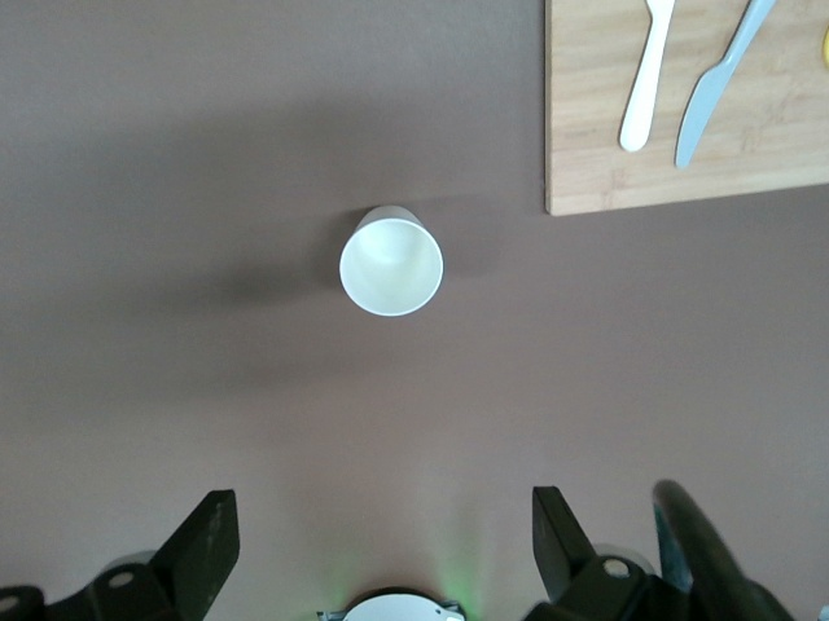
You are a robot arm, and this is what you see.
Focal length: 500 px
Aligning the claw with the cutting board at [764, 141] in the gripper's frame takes 0.303 m right and 0.172 m up.
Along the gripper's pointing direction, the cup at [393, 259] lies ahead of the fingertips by 0.285 m.
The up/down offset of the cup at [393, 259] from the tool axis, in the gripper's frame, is 0.074 m up.
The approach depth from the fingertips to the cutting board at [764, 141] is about 0.268 m.
